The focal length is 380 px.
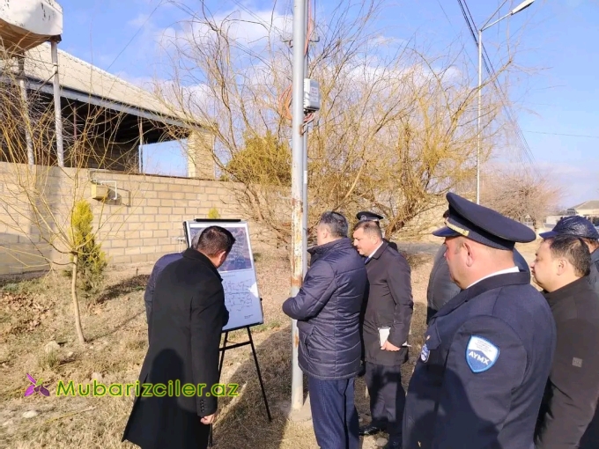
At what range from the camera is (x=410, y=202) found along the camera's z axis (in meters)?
8.67

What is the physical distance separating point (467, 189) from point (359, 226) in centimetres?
690

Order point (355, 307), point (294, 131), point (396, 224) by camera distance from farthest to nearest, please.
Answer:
point (396, 224) → point (294, 131) → point (355, 307)

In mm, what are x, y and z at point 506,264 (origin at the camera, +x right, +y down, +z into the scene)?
(735, 142, 1333)

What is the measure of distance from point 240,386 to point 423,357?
2.93 m

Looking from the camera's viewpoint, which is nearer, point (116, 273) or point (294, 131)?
point (294, 131)

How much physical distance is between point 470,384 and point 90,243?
6837 mm

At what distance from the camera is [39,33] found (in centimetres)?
723

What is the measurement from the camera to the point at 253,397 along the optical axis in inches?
144

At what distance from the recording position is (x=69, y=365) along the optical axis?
4.18 meters

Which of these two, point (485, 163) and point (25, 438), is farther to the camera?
point (485, 163)

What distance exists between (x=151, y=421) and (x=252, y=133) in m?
6.37

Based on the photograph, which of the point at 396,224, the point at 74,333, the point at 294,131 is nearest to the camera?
the point at 294,131

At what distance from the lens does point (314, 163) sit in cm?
773

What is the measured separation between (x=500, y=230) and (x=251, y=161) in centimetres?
703

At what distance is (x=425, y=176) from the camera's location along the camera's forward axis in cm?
846

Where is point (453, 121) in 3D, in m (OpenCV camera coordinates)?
(3.17, -2.13, 7.75)

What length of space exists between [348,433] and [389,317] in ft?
2.99

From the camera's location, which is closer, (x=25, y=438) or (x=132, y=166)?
(x=25, y=438)

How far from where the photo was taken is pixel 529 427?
1259 millimetres

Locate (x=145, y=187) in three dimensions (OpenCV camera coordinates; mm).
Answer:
(-3927, -956, 9609)

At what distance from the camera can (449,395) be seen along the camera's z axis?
118cm

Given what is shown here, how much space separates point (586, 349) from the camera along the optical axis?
6.19ft
